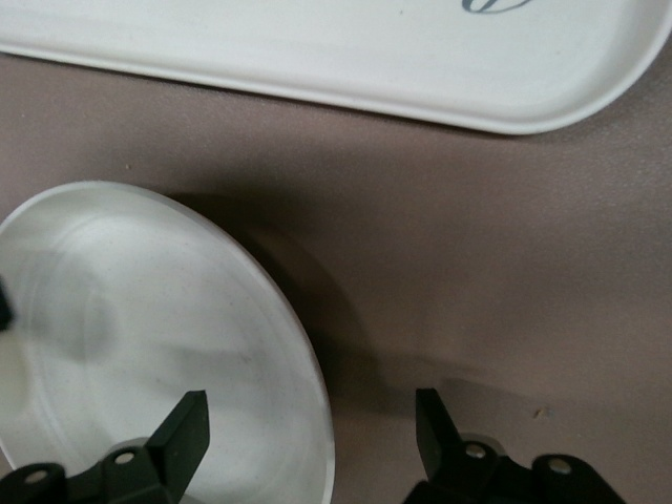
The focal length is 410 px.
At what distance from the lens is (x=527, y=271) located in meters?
0.139

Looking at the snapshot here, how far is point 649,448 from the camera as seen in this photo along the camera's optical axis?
0.451 ft

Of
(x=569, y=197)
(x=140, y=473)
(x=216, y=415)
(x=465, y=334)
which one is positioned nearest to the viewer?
(x=140, y=473)

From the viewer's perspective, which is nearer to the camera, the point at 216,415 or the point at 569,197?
the point at 569,197

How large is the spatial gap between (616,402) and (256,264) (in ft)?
0.440

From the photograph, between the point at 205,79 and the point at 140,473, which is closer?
the point at 140,473

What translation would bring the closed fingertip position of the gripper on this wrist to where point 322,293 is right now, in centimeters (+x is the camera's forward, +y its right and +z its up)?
(0.2, 0.4, 4.4)

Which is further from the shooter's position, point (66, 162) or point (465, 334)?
point (66, 162)

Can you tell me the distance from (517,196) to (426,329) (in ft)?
0.190

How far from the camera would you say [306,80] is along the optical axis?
0.482 feet

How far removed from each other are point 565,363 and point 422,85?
0.354 ft

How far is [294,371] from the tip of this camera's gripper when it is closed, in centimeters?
1.5

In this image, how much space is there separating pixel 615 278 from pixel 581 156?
41mm

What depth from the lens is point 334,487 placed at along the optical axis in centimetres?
18.7

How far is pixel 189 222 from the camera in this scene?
0.523 feet

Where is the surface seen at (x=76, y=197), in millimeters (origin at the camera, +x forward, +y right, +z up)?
(167, -109, 23)

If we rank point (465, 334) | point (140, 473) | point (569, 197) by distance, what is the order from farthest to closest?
1. point (465, 334)
2. point (569, 197)
3. point (140, 473)

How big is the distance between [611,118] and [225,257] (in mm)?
145

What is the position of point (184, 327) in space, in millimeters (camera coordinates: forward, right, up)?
(190, -72, -34)

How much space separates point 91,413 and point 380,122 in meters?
0.216

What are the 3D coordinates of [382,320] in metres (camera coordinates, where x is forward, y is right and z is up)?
(0.160, 0.017, -0.026)

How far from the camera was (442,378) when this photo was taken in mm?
157

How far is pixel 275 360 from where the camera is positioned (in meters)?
0.175

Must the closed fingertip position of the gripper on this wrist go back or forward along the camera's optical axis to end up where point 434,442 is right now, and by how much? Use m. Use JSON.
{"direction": "back", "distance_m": 0.043}

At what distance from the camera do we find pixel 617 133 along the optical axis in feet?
0.401

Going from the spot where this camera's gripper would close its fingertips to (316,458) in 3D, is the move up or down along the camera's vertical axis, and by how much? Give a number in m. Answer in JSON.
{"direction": "down", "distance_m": 0.023}

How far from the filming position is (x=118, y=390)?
214 millimetres
